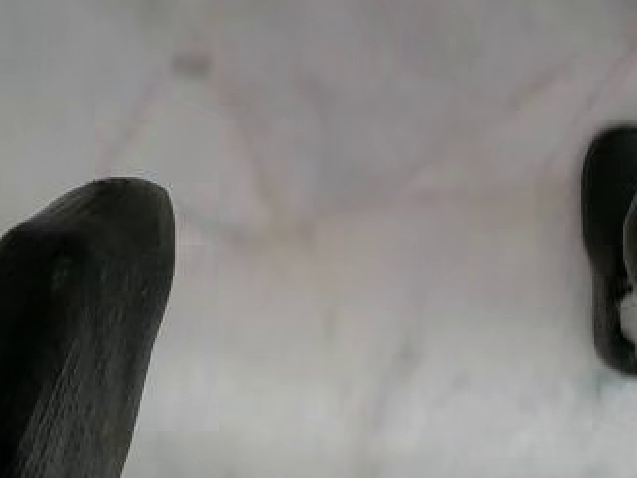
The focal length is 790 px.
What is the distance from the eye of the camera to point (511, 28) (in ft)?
2.049

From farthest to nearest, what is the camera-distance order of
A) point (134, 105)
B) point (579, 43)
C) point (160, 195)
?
point (134, 105) → point (579, 43) → point (160, 195)

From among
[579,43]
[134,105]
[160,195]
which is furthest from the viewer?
[134,105]

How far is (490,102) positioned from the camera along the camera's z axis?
0.636m

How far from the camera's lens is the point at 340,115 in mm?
659

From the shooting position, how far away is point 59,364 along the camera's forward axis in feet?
0.218

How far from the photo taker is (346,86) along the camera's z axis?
65.5cm

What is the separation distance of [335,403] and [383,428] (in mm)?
47

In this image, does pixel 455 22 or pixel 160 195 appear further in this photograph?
pixel 455 22

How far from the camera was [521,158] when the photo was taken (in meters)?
0.638

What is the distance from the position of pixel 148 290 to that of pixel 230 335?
61.8cm

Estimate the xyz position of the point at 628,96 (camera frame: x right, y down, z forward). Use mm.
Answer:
(251, -116, 618)

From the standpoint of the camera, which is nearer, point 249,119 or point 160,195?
point 160,195

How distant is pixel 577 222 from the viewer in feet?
2.094

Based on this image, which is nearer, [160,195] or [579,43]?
[160,195]

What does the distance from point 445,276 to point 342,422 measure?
0.515 feet

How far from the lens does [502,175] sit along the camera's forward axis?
643 mm

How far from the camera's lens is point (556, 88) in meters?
0.626

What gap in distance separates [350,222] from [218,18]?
0.210 metres

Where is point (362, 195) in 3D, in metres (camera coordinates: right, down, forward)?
(0.037, -0.038, 0.666)

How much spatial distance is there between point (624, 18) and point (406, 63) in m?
0.180

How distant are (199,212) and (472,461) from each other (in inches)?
12.47

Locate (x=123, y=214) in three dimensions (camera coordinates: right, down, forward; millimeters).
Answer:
(-22, -3, 89)
